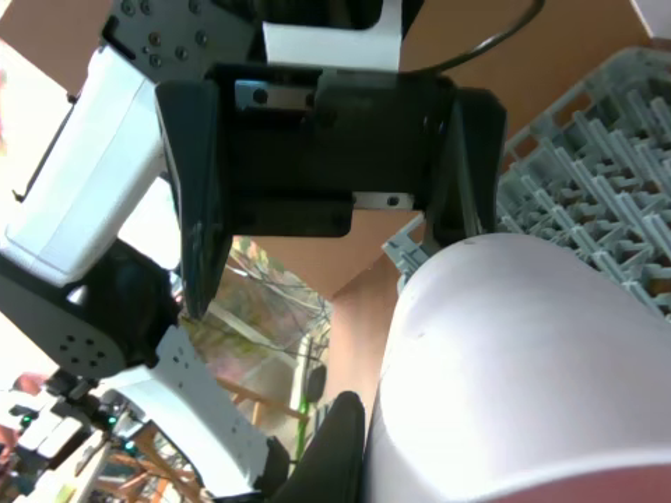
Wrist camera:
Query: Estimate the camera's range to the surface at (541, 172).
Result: about 0.675 m
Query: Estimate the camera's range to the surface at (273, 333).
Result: about 2.903 m
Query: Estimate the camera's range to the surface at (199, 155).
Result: about 0.144 m
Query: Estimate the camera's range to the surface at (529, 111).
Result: about 0.820 m
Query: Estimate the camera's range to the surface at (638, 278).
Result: about 0.449 m
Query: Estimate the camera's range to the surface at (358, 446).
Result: about 0.071 m
